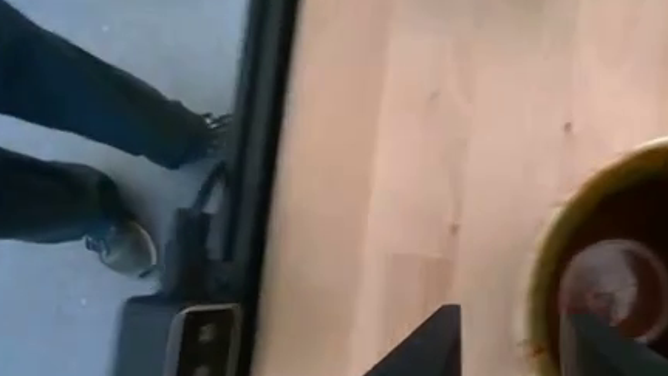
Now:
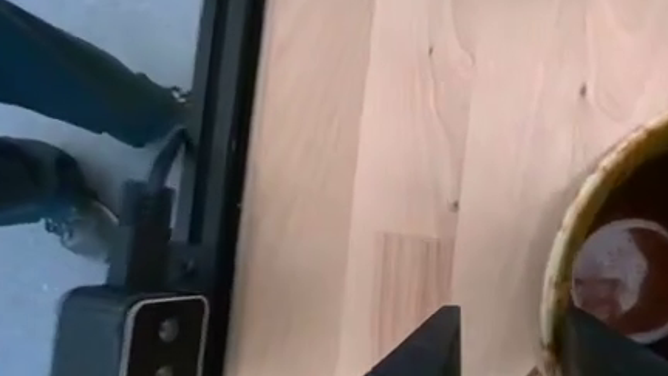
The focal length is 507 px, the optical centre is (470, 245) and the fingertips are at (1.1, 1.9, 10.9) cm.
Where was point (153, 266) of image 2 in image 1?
[195, 279]
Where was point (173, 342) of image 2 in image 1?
[210, 345]
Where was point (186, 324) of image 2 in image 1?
[221, 329]
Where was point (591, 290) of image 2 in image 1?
[587, 302]
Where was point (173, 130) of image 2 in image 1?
[212, 160]
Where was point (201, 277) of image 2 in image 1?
[233, 290]
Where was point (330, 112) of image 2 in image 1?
[347, 147]
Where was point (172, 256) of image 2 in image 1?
[210, 271]
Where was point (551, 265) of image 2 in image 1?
[523, 281]
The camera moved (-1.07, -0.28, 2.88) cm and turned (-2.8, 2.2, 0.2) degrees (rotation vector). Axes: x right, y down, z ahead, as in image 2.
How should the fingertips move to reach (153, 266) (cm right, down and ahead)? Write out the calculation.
Same point in image 1: (195, 279)
Lens distortion: small
With the camera's turn undone = (195, 279) rotated by (2.8, -2.2, -0.2) degrees = (170, 256)
Shift in x = 170 - 153 = 17 px
Pixels from centre = 170 - 470 = -300 px
Depth = (focal length × move right - pixels from centre × move ahead) / shift = (507 × (-1.07) - (-300) × 2.88) / 17 = (-542.49 - (-864)) / 17 = 321.51 / 17 = 18.9 cm
Right of the camera = (x - centre x) × depth / focal length = (153 - 470) × 18.9 / 507 = -11.8 cm
Down from the camera = (y - centre y) × depth / focal length = (266 - 245) × 18.9 / 507 = 0.8 cm
From the fingertips = (right, down, depth) - fingertips = (-11.8, 0.8, 18.9) - (1.1, 1.9, 10.9) = (-12.9, -1.1, 8.0) cm
Between the fingers? no
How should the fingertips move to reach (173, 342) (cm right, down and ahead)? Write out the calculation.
Same point in image 1: (210, 345)
Lens distortion: small
With the camera's turn undone = (210, 345) rotated by (2.8, -2.2, -0.2) degrees = (188, 322)
Shift in y = 322 - 342 = -20 px
Pixels from centre = 322 - 245 = 77 px
Depth = (focal length × move down - pixels from centre × move ahead) / shift = (507 × (-0.28) - 77 × 2.88) / (-20) = (-141.96 - 221.76) / (-20) = -363.72 / (-20) = 18.2 cm
Right of the camera = (x - centre x) × depth / focal length = (173 - 470) × 18.2 / 507 = -10.7 cm
Down from the camera = (y - centre y) × depth / focal length = (342 - 245) × 18.2 / 507 = 3.5 cm
From the fingertips = (right, down, depth) - fingertips = (-10.7, 3.5, 18.2) - (1.1, 1.9, 10.9) = (-11.8, 1.6, 7.3) cm
Between the fingers? no
